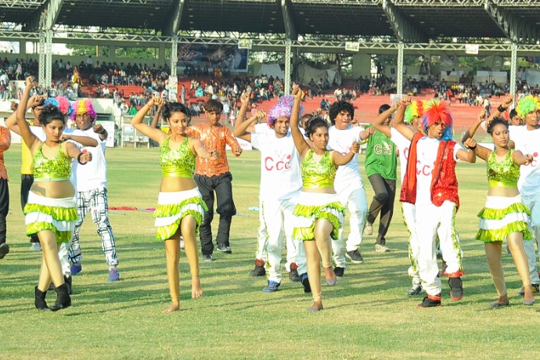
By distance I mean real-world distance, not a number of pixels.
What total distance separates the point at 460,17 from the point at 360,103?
319 inches

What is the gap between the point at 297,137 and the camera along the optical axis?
1045cm

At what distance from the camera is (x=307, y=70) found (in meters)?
72.5

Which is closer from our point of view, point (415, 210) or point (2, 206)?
point (415, 210)

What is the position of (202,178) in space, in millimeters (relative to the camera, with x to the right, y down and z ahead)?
(-875, -27, 13640)

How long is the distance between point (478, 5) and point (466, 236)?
42793 millimetres

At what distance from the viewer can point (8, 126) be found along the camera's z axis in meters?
11.3

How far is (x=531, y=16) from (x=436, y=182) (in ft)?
167

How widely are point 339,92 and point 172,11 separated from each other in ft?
37.3

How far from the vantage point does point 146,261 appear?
43.4ft

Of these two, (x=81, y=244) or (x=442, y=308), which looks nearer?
(x=442, y=308)

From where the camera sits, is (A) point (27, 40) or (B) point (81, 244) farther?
(A) point (27, 40)

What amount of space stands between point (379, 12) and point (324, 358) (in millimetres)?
54364

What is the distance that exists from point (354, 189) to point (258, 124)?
1438mm

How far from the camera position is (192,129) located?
1063cm

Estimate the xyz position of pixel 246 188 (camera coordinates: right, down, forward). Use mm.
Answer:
(-593, 205, 26352)

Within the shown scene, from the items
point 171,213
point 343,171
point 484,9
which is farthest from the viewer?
point 484,9

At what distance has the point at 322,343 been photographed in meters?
8.41

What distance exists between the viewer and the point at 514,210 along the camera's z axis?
10131 mm

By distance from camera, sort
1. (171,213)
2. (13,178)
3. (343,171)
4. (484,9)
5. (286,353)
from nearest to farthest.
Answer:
1. (286,353)
2. (171,213)
3. (343,171)
4. (13,178)
5. (484,9)

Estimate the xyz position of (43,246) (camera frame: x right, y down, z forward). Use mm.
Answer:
(-2084, 609, 9815)

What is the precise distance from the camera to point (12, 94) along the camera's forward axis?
61.2m

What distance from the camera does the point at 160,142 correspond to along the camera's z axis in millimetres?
10340
